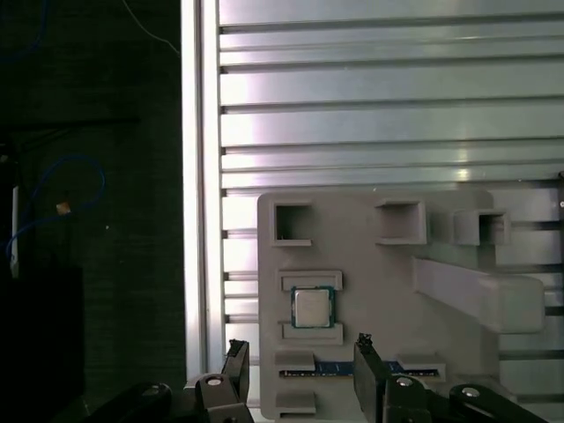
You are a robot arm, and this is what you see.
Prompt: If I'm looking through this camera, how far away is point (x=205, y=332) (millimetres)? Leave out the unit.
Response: 336

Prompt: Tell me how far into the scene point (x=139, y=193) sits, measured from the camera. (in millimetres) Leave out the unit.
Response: 1208

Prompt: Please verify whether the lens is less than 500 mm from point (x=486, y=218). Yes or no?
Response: yes

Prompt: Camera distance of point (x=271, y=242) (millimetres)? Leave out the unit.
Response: 284

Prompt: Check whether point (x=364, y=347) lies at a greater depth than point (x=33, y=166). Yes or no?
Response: no

